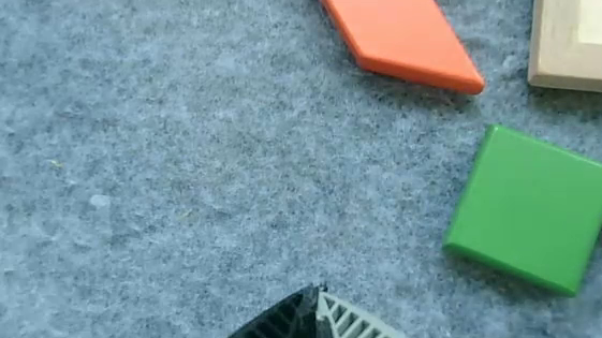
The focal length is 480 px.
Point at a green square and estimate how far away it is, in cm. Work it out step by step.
Location: (532, 208)
Endpoints: (466, 184), (597, 234)
Apparent span = √((597 − 466)² + (234 − 184)²) = 140 px
Physical span ≈ 3.5 cm
Distance = focal length × physical span ÷ apparent span = 480 × 3.5 ÷ 140 = 12.0 cm
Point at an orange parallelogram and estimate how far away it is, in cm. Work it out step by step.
Location: (392, 26)
Endpoints: (353, 56), (437, 5)
Apparent span = √((437 − 353)² + (56 − 5)²) = 98 px
Physical span ≈ 2.6 cm
Distance = focal length × physical span ÷ apparent span = 480 × 2.6 ÷ 98 = 12.7 cm
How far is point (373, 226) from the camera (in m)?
0.14
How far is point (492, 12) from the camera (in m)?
0.14
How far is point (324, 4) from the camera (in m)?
0.14
